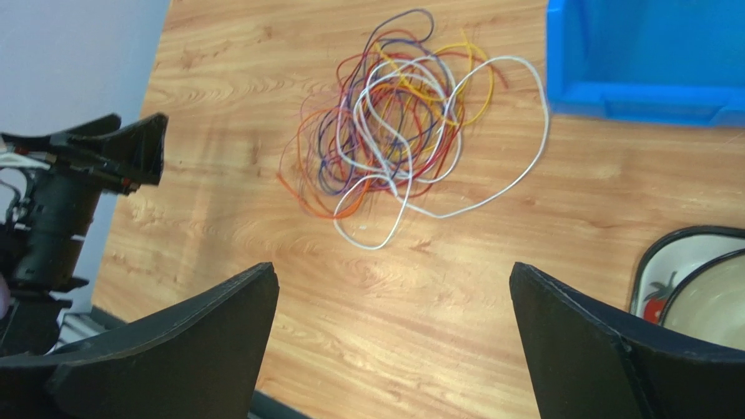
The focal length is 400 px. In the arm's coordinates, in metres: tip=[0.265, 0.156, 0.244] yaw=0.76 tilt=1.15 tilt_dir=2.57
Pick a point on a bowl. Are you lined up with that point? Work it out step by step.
Bowl: pixel (741, 300)
Where the gripper would land if lowered straight down: (522, 292)
Gap right in the image ≈ 0.142 m
Gap up in the image ≈ -0.010 m
Image right, in the arm's axes = (cos(yaw), sin(yaw)) = (cos(0.76), sin(0.76)) = (0.725, 0.689)
Image up, in the arm's axes = (-sin(yaw), cos(yaw)) = (-0.689, 0.725)
Move = gap right × image right + gap up × image up = 0.142 × (0.725, 0.689) + (-0.010) × (-0.689, 0.725) = (0.110, 0.091) m
Goal = tip + move = (0.265, 0.156) + (0.110, 0.091) = (0.375, 0.247) m
Length of the move = √(0.110² + 0.091²) = 0.143 m
Lined up (within 0.02 m)? 0.143 ≥ 0.02, so no
